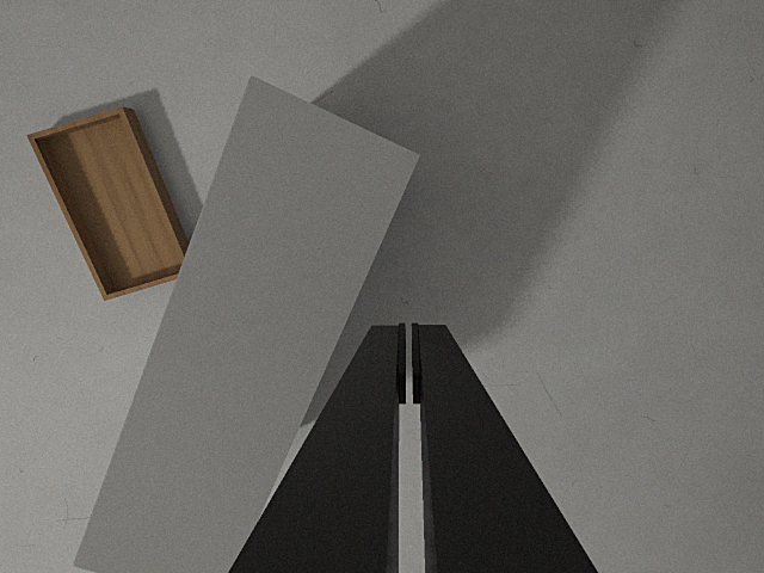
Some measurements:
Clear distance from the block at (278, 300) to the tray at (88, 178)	1.4 cm
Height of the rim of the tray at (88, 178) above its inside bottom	0.8 cm
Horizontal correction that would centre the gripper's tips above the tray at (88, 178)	10.3 cm
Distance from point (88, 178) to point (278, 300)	12.4 cm
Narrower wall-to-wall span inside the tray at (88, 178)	3.2 cm
